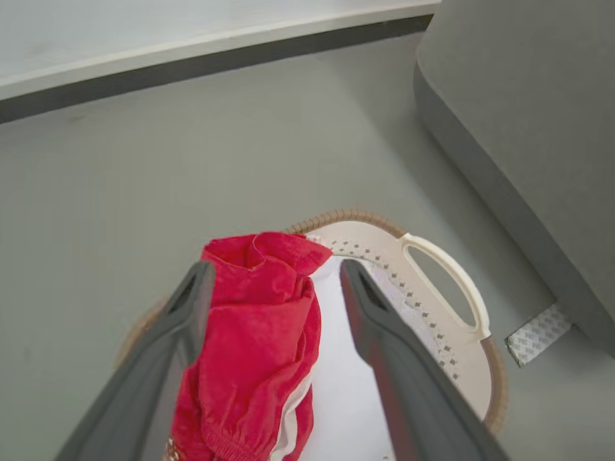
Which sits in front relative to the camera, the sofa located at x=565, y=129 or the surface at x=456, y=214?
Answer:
sofa located at x=565, y=129
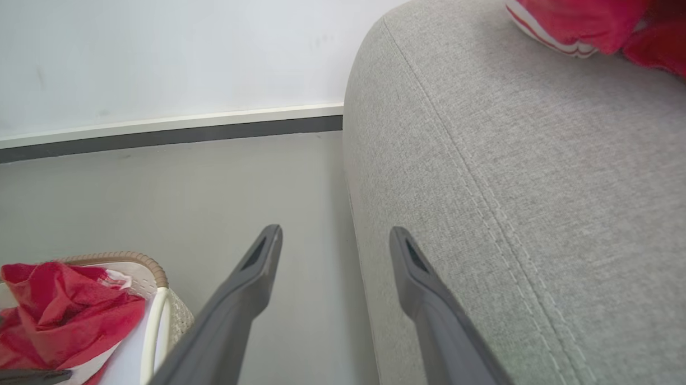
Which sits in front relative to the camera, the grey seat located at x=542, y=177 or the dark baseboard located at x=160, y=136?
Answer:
grey seat
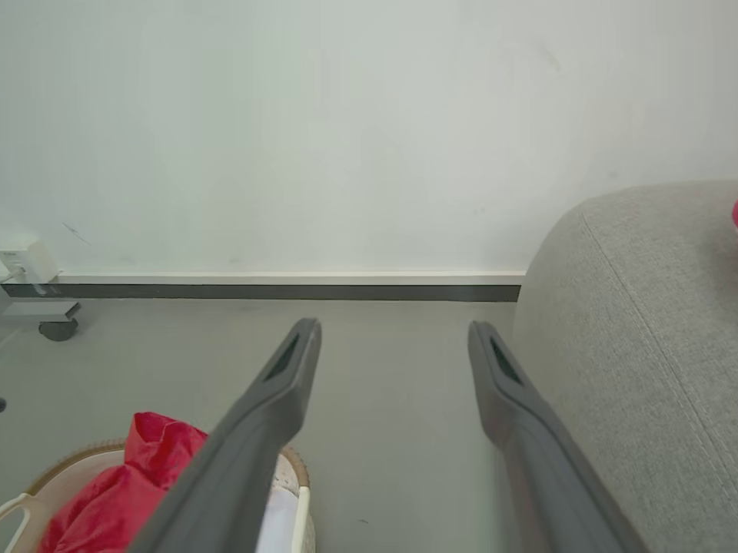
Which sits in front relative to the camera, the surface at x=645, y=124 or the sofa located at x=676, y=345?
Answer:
sofa located at x=676, y=345
